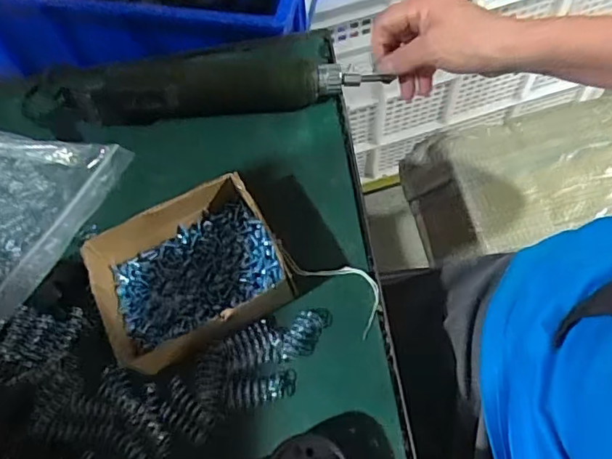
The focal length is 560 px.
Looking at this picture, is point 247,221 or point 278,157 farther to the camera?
point 278,157

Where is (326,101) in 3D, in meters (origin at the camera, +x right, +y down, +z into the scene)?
(0.018, -0.111, 0.481)

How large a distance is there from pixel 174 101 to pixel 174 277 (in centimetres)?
13.9

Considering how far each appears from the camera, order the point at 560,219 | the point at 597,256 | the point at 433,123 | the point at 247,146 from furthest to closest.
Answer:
the point at 433,123
the point at 560,219
the point at 247,146
the point at 597,256

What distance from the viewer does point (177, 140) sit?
1.520 ft

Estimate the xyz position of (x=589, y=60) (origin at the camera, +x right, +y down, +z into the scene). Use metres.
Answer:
(0.209, -0.124, 0.408)

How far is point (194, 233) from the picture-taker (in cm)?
43.0

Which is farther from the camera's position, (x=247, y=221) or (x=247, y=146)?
(x=247, y=146)

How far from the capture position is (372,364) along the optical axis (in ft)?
1.311

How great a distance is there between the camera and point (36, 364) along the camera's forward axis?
39.1cm

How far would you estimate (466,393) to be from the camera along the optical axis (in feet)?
1.465

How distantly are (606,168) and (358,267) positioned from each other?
342mm

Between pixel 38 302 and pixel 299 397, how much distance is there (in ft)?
0.662

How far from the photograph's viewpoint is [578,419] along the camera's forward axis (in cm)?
34.2

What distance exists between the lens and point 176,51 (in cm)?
51.6

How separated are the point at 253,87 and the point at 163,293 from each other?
0.185 meters

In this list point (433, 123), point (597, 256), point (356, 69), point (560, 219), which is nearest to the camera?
point (597, 256)

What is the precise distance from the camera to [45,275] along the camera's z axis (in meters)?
0.406

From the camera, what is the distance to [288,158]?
0.463 m

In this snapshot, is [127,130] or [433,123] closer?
[127,130]

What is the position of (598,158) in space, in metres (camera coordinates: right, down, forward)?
(0.318, -0.077, 0.603)

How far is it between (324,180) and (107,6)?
25.0cm

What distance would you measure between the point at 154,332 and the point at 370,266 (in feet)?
0.547
